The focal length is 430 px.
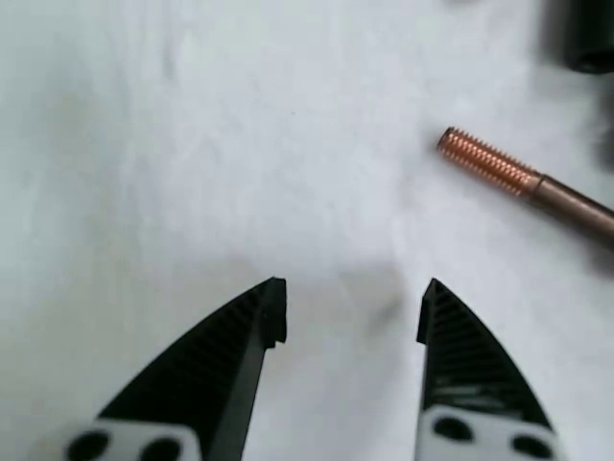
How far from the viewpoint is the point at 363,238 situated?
0.135m

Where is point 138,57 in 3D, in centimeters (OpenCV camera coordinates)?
(-5.8, -5.9, 15.0)

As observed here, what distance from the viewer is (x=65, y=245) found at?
0.149m

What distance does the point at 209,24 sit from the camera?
0.147 metres

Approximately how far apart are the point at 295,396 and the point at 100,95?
0.395 feet

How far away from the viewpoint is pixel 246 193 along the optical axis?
141 millimetres

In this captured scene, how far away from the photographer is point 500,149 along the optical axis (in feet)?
0.430

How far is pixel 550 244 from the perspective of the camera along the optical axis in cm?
12.7

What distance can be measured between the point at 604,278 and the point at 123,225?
0.150 meters

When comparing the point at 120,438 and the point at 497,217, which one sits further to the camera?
the point at 497,217

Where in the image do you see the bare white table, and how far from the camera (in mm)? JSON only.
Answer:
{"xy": [192, 145], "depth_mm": 145}

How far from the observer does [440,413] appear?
0.077 meters

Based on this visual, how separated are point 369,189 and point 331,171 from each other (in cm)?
1.4

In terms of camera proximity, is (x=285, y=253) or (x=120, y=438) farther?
(x=285, y=253)

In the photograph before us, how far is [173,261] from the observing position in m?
0.143

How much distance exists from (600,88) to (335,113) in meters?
0.079

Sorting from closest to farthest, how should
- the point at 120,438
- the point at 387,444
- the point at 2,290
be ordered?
the point at 120,438, the point at 387,444, the point at 2,290

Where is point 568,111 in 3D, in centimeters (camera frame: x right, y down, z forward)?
(7.8, -3.5, 12.9)
